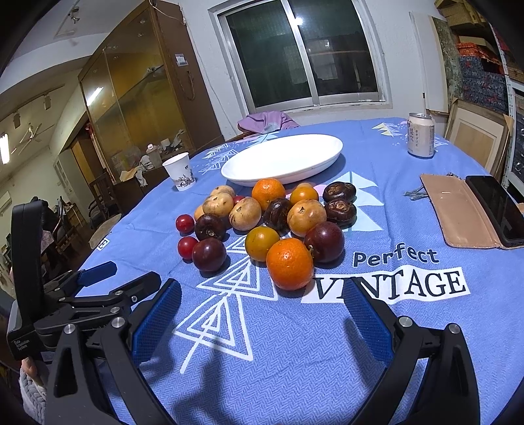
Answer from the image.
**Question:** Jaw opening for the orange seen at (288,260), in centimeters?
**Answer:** 3.8 centimeters

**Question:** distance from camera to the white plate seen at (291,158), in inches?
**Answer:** 17.1 inches

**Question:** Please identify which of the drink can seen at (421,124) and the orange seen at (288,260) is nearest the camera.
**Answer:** The orange

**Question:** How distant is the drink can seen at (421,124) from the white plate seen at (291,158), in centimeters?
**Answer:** 30.0 centimeters

